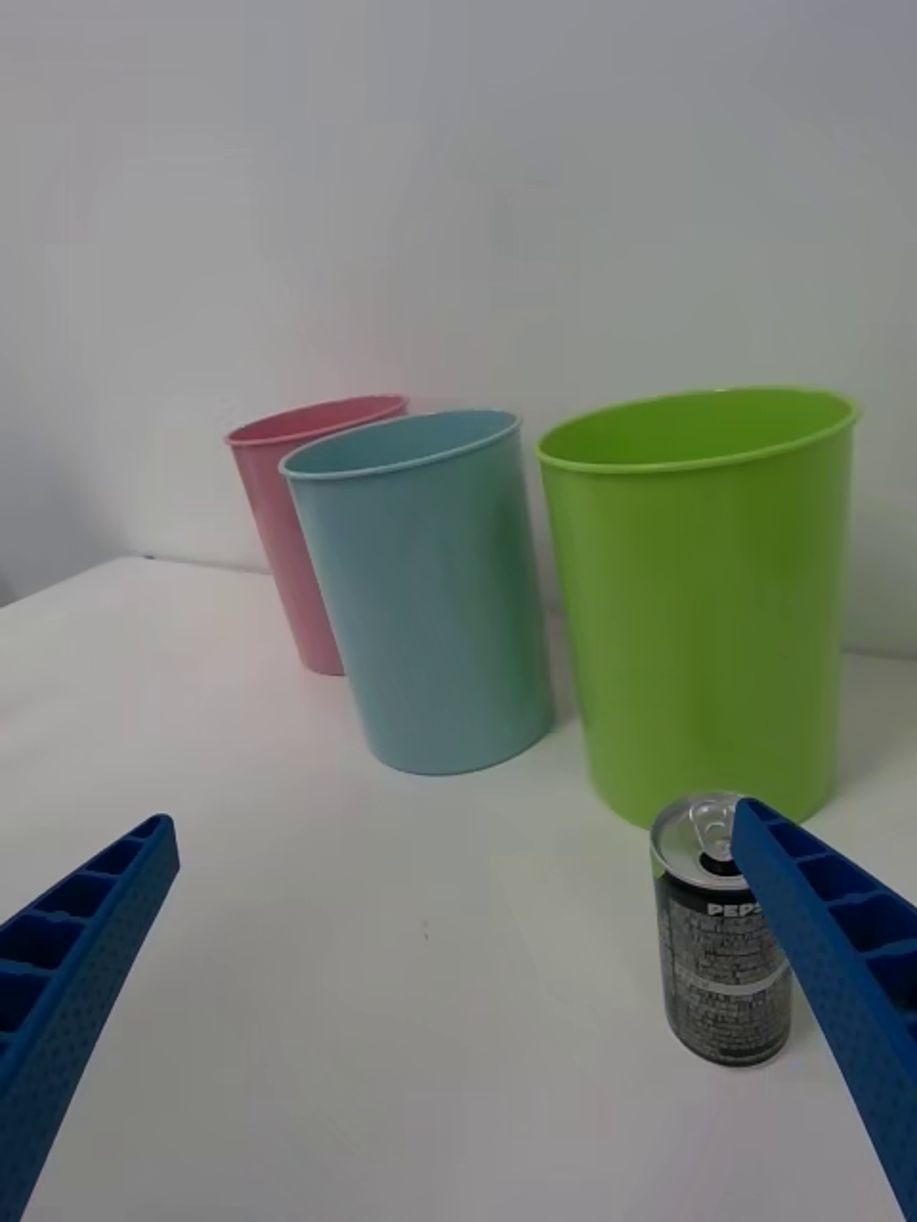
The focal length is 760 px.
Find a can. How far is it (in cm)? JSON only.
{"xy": [721, 955], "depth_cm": 27.7}
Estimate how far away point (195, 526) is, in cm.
104.6
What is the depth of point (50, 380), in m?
1.099
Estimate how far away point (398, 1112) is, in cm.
31.3
